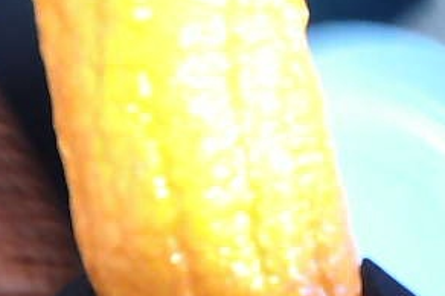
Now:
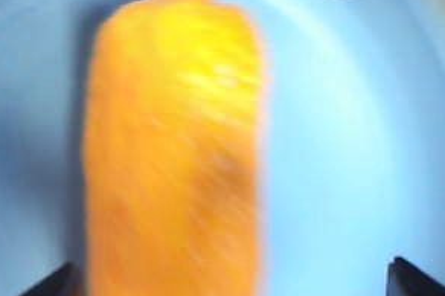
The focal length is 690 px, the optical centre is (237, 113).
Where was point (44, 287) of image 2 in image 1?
on the gripper
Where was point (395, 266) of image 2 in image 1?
on the gripper
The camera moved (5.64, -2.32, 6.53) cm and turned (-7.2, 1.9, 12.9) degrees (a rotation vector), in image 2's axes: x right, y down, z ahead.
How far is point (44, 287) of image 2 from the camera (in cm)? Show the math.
In image 1: it moves with the camera, so can't triangulate
Estimated depth ≈ 11.0 cm
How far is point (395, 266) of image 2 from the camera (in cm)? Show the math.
In image 1: it moves with the camera, so can't triangulate
Estimated depth ≈ 11.9 cm
